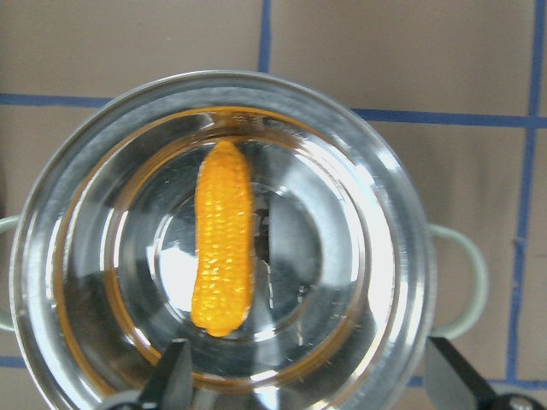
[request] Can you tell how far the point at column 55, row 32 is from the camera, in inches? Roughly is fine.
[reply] 15 inches.
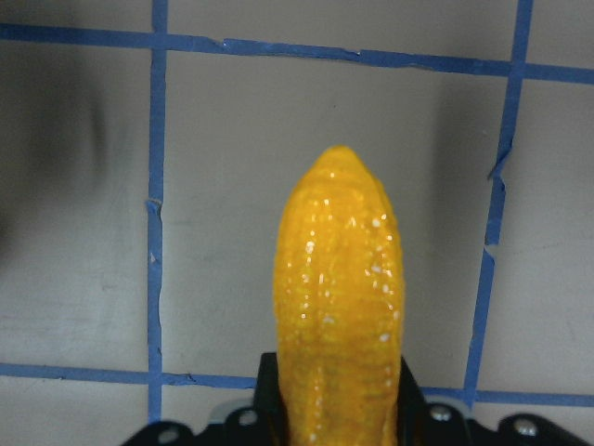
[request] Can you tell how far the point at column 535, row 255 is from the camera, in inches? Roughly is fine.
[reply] 12 inches.
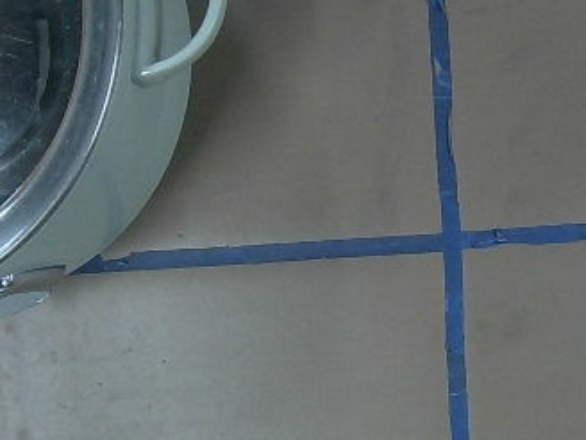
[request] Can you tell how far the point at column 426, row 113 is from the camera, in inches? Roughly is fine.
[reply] 17 inches.
